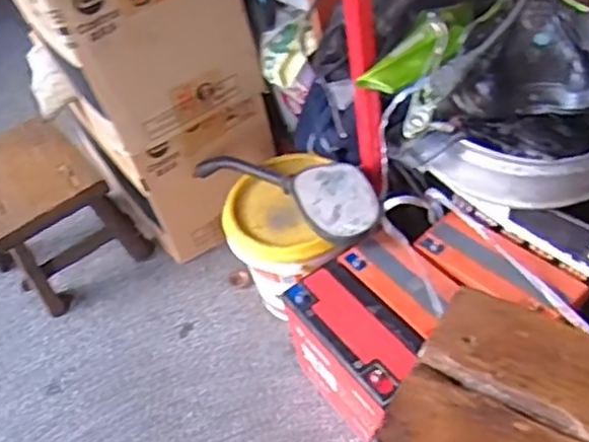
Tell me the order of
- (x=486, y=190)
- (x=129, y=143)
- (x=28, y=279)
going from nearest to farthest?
(x=486, y=190) → (x=129, y=143) → (x=28, y=279)

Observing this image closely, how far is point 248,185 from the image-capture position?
0.882 m

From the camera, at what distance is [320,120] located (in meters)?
0.823

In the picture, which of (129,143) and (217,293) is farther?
(217,293)

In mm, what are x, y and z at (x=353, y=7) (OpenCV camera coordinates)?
(58, -210, 677)

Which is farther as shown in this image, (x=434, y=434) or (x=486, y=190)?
(x=486, y=190)

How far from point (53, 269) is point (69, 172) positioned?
150 millimetres

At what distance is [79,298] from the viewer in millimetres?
1013

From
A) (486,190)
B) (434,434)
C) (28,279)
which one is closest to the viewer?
(434,434)

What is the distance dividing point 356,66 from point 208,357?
437 millimetres

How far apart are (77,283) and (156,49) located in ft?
1.396

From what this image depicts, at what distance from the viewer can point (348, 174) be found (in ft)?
2.668

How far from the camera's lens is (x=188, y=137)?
91.5 cm

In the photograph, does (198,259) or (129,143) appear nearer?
(129,143)

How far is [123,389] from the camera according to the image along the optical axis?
90.2 cm

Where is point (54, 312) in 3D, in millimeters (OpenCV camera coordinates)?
(-357, 136, 1001)

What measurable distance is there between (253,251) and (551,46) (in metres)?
0.398

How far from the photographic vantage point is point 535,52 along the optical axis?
0.678 meters

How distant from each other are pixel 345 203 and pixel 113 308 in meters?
0.413

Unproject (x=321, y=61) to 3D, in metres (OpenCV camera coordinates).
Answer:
(0.030, -0.179, 0.767)

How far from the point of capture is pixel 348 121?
80.5cm

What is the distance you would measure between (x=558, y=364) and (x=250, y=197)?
53.2 cm

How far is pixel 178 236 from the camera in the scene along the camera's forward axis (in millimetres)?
996
